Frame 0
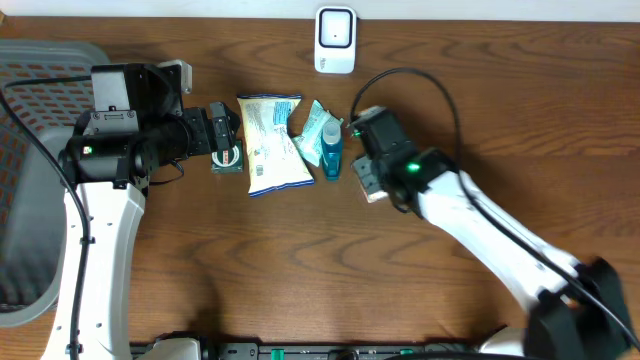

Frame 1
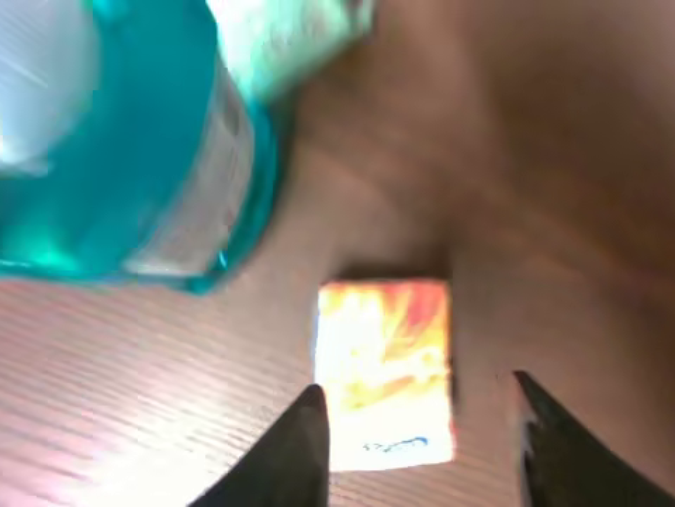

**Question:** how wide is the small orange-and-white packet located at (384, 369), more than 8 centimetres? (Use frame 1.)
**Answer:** No

